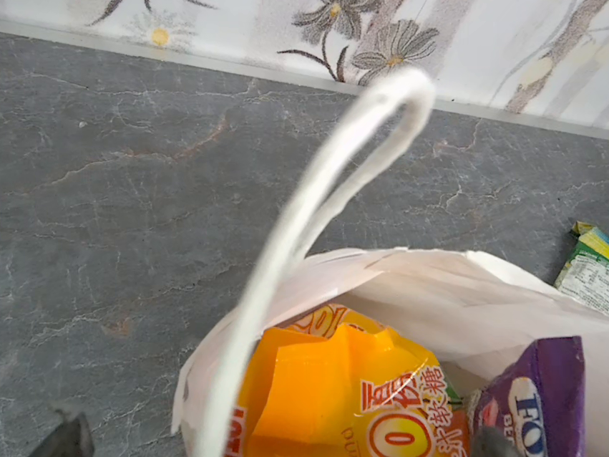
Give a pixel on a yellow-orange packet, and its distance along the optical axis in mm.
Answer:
(320,454), 210 mm

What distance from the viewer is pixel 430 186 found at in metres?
0.55

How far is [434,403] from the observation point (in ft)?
0.74

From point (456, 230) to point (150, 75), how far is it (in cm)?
35.9

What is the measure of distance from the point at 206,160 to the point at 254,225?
0.08 m

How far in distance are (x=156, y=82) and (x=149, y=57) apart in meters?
0.04

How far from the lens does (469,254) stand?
6.98 inches

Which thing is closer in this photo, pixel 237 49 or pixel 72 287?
pixel 72 287

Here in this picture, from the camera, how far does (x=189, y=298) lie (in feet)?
1.29

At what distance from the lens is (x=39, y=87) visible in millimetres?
427

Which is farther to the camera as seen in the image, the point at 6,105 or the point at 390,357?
the point at 6,105

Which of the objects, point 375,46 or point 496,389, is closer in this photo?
point 496,389

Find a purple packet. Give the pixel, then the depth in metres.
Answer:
[544,400], 0.182 metres

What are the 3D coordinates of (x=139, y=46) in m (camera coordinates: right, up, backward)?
(-0.182, 0.189, -0.503)

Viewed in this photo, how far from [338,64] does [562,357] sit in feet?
1.54

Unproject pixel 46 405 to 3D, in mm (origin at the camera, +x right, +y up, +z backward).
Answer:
(-174, -109, -327)

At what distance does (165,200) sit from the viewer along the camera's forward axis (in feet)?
1.39

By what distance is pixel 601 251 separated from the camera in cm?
54.5

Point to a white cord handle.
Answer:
[358, 162]

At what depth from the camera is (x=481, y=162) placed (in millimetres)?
593
